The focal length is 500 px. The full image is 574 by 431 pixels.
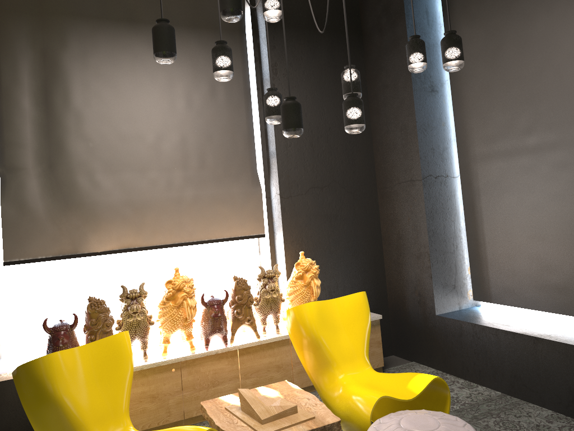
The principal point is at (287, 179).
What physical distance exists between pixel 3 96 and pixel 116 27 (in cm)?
108

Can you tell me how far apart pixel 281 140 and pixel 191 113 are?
86cm

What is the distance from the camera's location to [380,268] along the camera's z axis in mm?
5016

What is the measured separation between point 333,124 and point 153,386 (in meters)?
2.83

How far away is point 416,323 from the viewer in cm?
464

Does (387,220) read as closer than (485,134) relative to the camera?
No

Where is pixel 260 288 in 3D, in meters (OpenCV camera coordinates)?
(-0.22, 0.88, 4.04)

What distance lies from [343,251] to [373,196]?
0.66 meters

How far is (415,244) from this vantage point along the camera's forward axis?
4.61 m

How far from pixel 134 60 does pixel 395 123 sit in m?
2.47

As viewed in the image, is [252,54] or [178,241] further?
[252,54]

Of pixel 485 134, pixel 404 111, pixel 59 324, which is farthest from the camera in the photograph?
pixel 404 111

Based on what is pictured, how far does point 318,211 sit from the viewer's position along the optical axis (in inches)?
187

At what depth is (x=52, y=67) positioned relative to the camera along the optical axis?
4040 millimetres

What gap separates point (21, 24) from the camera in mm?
3981

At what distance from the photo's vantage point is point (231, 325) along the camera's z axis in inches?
154

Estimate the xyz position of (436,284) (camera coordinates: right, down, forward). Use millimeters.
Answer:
(1336, 941, 4435)

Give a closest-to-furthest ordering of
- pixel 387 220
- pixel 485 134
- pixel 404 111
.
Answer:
1. pixel 485 134
2. pixel 404 111
3. pixel 387 220

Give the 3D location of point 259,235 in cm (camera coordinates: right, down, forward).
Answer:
(-26, 54, 470)

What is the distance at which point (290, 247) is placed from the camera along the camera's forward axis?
15.1 ft

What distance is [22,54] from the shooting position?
396 cm

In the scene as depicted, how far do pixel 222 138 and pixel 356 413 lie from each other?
266cm
